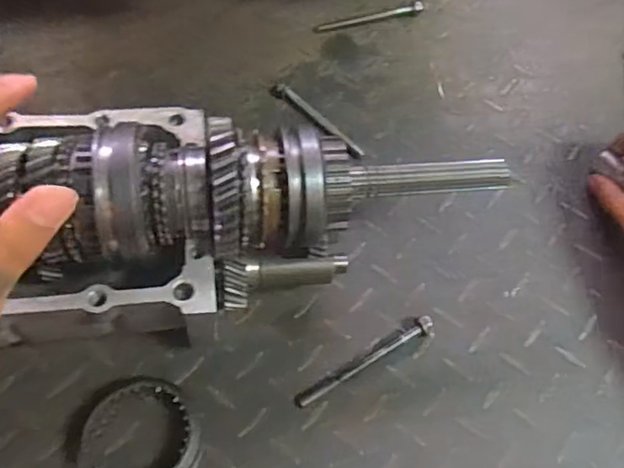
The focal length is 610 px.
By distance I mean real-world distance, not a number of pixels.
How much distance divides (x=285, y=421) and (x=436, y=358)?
11.1cm

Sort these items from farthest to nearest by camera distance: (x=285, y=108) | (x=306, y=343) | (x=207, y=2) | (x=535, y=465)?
(x=207, y=2)
(x=285, y=108)
(x=306, y=343)
(x=535, y=465)

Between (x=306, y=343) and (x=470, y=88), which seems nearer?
(x=306, y=343)

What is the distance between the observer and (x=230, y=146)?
330 mm

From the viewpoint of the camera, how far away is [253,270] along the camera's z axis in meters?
0.394

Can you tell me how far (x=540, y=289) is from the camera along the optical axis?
44.4cm

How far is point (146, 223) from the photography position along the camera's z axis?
33.4cm

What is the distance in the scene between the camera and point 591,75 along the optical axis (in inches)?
21.64

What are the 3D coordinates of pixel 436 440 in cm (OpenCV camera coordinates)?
(8.1, 13.4, 39.4)

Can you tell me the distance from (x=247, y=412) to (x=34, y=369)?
0.144 metres

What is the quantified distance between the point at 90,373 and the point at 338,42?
356 mm

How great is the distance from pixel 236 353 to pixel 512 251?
0.220 m

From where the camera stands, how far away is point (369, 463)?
38.6cm

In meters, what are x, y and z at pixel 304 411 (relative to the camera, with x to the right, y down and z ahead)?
(-0.004, 0.116, 0.405)

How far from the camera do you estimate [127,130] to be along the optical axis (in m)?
0.333

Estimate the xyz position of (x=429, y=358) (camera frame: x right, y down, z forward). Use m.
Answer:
(0.082, 0.087, 0.422)

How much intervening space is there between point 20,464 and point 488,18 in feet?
1.753

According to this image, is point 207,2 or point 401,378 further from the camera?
point 207,2

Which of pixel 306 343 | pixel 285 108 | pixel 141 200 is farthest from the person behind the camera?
pixel 285 108

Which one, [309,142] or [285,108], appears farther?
[285,108]

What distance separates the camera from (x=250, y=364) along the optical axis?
16.70 inches

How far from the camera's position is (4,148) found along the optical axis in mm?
336

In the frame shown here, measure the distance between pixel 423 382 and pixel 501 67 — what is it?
0.311m
